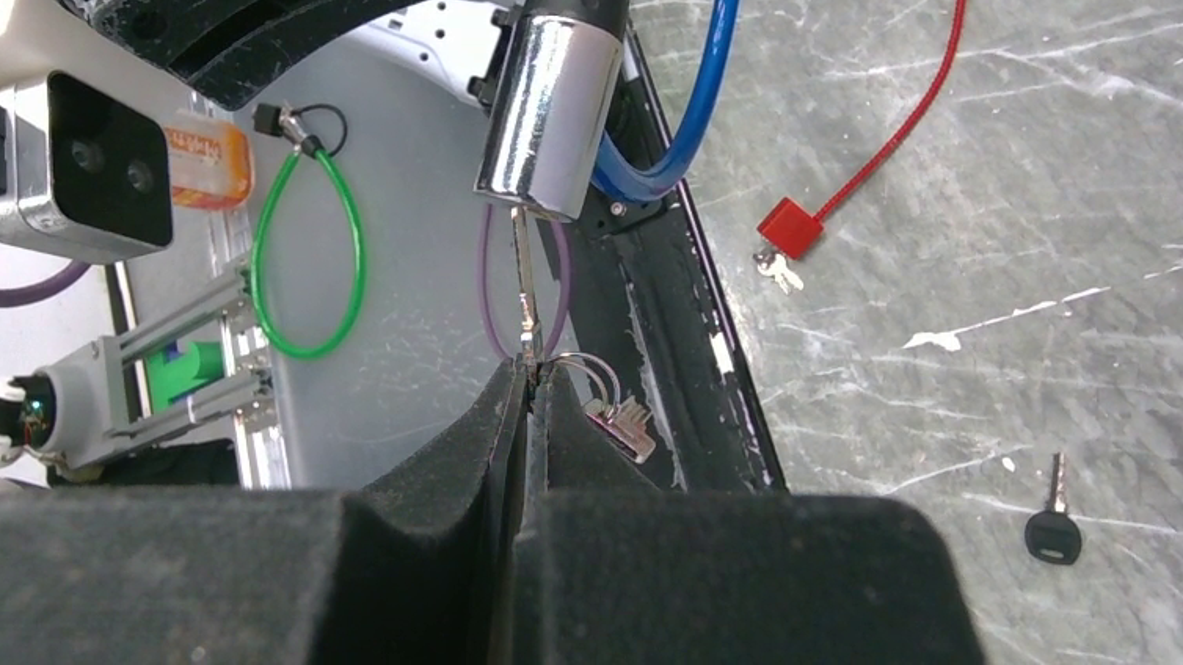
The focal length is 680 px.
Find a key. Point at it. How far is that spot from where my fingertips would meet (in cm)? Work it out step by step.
Where the fingertips would meet: at (534, 371), depth ≈ 14.9 cm
Key: at (1055, 540), depth ≈ 39.4 cm
Ahead = object depth - fingertip depth = 39.4 - 14.9 = 24.5 cm
Right of the fingertips ≈ 29.5 cm
Down from the fingertips ≈ 13.1 cm
Distance = √(ahead² + right² + down²) = √(24.5² + 29.5² + 13.1²) = 40.5 cm
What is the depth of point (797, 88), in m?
0.495
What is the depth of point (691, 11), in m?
0.543
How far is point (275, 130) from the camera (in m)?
0.773
